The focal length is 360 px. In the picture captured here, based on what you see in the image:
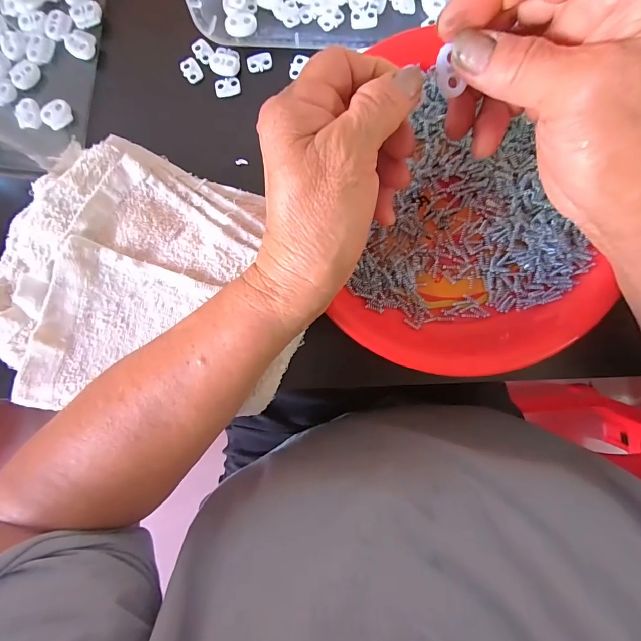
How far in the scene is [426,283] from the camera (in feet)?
0.836

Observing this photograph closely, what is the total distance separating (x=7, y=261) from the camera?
26.1cm

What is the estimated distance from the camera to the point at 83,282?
9.81 inches

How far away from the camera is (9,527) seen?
195mm

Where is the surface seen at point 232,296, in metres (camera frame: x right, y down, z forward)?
(-0.045, -0.012, 0.185)

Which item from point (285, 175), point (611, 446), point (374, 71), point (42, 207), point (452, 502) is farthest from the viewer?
point (611, 446)

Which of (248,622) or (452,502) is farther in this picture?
(452,502)

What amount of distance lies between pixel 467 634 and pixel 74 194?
335 millimetres

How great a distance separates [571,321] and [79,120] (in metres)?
0.380

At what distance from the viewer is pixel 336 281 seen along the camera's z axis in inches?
6.98

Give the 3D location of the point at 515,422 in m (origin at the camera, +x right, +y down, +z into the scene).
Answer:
(0.161, 0.084, 0.299)

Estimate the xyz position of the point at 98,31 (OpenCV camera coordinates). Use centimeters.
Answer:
(-16.9, -22.0, 27.5)

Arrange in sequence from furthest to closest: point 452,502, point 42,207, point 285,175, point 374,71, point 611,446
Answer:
point 611,446, point 42,207, point 452,502, point 374,71, point 285,175

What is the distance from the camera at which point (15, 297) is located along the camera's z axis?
0.796 ft

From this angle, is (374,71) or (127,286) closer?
(374,71)

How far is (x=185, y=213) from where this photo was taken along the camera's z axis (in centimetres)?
25.6

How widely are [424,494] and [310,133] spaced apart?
0.205 m

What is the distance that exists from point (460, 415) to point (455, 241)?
15.4 cm

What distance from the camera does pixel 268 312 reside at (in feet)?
0.588

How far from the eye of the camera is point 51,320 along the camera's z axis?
244 mm

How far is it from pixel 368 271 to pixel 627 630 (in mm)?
211

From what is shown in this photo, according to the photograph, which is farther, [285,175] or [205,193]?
[205,193]

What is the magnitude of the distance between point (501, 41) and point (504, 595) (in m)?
0.247
